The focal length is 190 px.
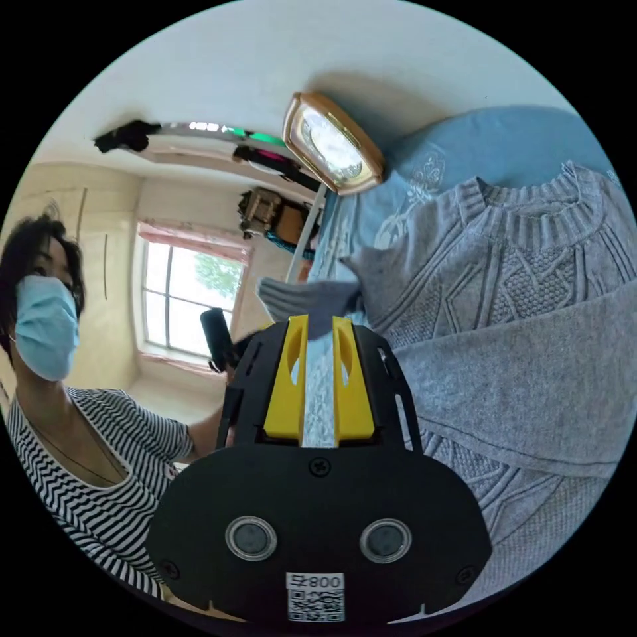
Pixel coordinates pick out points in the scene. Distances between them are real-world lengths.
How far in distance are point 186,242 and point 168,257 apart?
2.227 ft

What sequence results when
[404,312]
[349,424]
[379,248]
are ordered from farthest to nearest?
[379,248] → [404,312] → [349,424]

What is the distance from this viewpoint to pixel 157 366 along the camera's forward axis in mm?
3566

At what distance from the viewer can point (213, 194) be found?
96.83 inches

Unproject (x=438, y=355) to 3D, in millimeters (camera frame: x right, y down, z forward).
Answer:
(179, 49, 246)

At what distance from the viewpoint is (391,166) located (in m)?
0.454

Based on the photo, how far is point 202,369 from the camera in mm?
3900

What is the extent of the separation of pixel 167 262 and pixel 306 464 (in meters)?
4.497

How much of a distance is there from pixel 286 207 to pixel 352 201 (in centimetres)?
195.0

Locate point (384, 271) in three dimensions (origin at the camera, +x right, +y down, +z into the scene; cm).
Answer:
(14.5, -11.7, 39.9)

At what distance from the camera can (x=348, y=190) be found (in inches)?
27.80

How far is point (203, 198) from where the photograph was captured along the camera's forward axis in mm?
2441

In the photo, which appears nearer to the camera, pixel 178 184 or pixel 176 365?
pixel 178 184

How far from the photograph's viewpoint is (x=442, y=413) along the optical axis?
0.212 m

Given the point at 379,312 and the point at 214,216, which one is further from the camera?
the point at 214,216

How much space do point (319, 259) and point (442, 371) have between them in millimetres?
839

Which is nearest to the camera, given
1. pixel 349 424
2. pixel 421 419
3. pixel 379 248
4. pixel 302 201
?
pixel 349 424

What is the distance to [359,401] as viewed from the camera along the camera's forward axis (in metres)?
0.069

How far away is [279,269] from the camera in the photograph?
336.0 cm

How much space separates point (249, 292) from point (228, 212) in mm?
1547

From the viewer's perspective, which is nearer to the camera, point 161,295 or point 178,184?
point 178,184

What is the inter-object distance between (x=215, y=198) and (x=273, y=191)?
139.7cm

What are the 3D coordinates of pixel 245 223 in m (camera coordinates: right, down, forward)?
(-0.974, -1.273, 2.083)
